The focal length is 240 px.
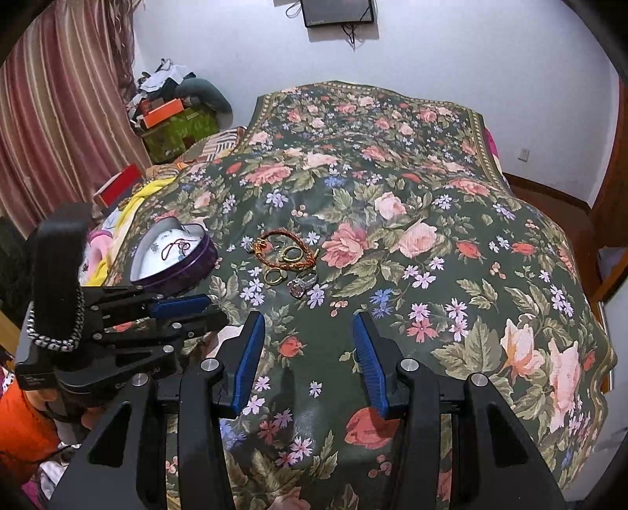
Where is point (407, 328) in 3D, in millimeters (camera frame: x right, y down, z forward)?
(57, 39, 124)

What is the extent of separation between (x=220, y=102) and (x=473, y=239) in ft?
6.038

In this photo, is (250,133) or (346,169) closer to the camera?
(346,169)

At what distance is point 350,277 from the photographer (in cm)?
19.7

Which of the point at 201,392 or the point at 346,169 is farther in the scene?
the point at 346,169

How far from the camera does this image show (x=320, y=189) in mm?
277

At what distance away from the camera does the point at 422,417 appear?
52 mm

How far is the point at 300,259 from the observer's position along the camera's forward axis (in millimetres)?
238

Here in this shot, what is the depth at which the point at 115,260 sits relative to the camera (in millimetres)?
343

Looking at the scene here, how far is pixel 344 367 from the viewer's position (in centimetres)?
13.3

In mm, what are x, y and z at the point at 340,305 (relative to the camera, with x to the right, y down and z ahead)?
(25, 33, 173)

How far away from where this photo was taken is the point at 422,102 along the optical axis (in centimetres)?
62.5

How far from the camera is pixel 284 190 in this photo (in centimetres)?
27.9

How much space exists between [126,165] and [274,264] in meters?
1.888

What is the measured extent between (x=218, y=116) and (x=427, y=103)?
158.4 cm

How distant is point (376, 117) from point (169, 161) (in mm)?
1538

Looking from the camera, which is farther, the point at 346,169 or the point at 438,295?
the point at 346,169
